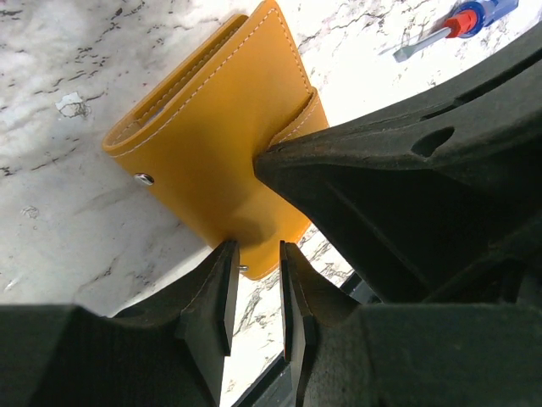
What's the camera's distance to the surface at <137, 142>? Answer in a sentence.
The surface at <137, 142> sits 0.102 m from the camera.

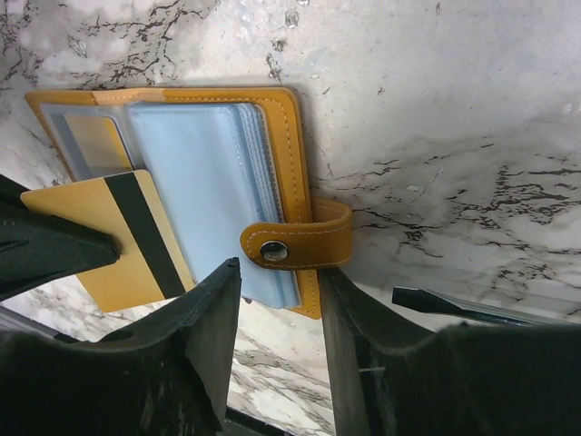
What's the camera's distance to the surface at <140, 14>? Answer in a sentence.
The surface at <140, 14> sits 0.128 m from the camera.

